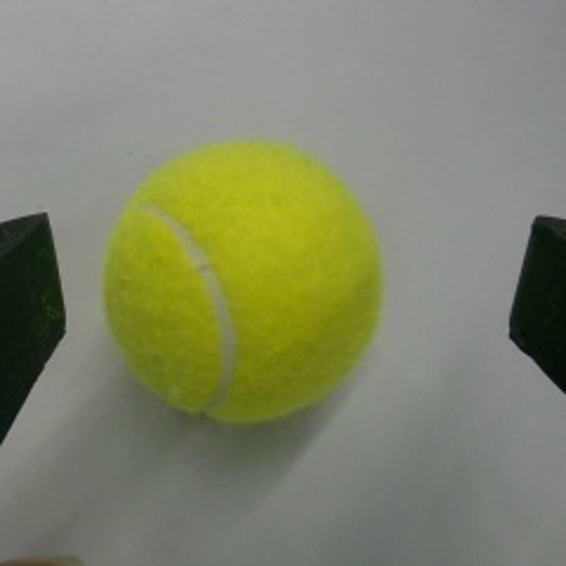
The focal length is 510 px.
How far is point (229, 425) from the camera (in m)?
0.141
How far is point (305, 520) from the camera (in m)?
0.135
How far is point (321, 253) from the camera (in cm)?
10.0
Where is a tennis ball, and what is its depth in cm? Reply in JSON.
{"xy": [241, 286], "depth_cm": 9.4}
